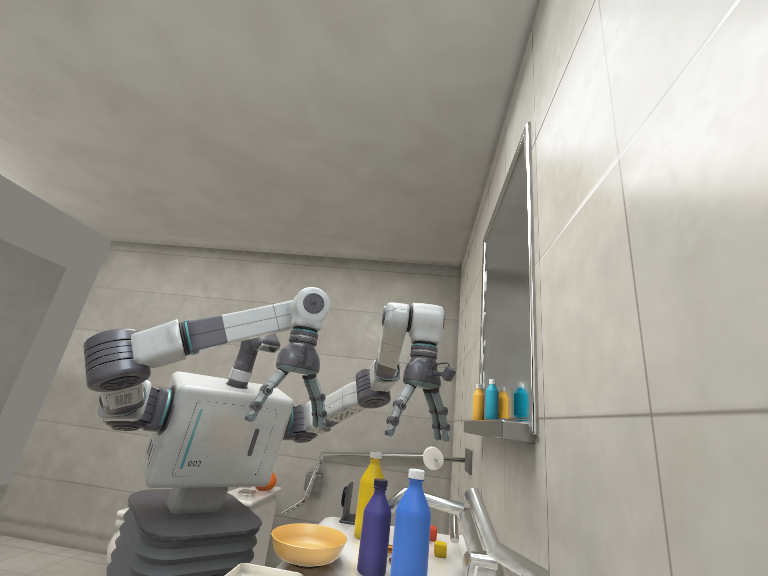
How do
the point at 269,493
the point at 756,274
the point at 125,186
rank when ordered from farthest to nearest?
the point at 125,186 > the point at 269,493 > the point at 756,274

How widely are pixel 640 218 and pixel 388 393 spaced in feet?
2.527

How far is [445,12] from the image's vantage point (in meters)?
1.254

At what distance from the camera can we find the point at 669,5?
483mm

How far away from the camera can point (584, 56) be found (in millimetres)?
765

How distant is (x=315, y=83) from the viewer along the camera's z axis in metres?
1.590

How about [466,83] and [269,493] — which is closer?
[466,83]

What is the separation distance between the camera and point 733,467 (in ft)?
1.082

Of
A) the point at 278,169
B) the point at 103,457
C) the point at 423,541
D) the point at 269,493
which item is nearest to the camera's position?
the point at 423,541

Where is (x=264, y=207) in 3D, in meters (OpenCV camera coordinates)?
(-0.877, -0.591, 2.646)

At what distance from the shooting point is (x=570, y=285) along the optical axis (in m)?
0.739

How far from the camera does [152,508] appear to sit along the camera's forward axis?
3.422 ft

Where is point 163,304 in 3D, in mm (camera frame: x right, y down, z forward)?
(-2030, 152, 3319)

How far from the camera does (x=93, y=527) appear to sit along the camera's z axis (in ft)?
8.910

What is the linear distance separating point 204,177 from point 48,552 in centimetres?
284.8

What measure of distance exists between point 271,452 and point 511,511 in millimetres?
734

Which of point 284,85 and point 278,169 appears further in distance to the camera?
point 278,169

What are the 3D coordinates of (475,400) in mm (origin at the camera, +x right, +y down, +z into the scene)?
(360, 443, 1419)

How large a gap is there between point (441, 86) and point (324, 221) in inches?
56.53

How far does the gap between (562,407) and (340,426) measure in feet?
7.755

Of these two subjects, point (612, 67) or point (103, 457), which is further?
point (103, 457)

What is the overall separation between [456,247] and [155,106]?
2.116 m

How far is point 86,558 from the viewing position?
8.265 ft
